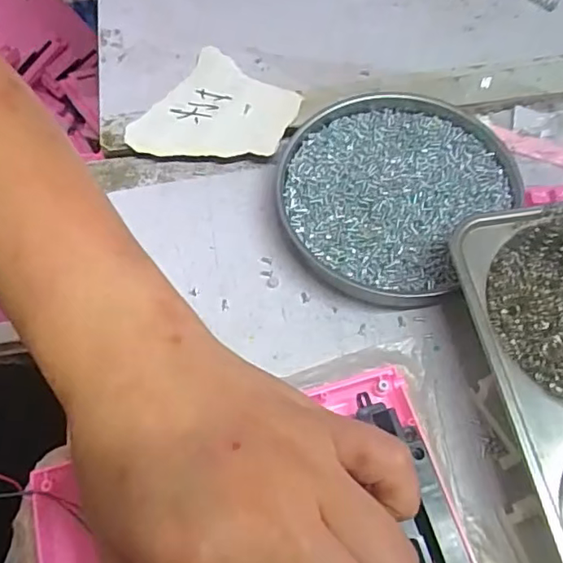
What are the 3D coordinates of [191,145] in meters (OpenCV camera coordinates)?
(-0.056, -0.085, 0.356)

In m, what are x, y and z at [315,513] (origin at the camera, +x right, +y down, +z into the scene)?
(0.010, 0.069, 0.170)

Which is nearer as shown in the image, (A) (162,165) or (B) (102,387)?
(B) (102,387)

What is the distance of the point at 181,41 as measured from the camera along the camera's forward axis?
0.40 m

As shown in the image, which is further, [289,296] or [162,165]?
[162,165]

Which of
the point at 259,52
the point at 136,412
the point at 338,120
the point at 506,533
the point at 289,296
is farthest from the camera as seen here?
the point at 259,52

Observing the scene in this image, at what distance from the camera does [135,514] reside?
0.17 m

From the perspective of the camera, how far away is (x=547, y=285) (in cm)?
27.7

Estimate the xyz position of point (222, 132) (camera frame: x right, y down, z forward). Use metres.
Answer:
(-0.038, -0.095, 0.363)

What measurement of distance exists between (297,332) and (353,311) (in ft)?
0.11

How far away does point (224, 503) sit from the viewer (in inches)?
6.48

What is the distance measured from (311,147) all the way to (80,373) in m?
0.21

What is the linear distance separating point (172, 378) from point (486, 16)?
0.36 metres

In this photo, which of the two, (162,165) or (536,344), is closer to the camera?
(536,344)

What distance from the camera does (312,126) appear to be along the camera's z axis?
0.35m

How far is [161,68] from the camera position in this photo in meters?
0.39

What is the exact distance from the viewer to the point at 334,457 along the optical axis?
0.19m

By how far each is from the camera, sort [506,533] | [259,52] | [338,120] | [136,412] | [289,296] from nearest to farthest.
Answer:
[136,412], [506,533], [289,296], [338,120], [259,52]

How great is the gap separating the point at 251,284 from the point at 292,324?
0.109ft

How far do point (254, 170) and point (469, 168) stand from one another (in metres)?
0.13

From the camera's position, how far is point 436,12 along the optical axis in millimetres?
412

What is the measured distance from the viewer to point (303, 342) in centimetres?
31.2

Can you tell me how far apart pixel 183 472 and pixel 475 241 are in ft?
0.62
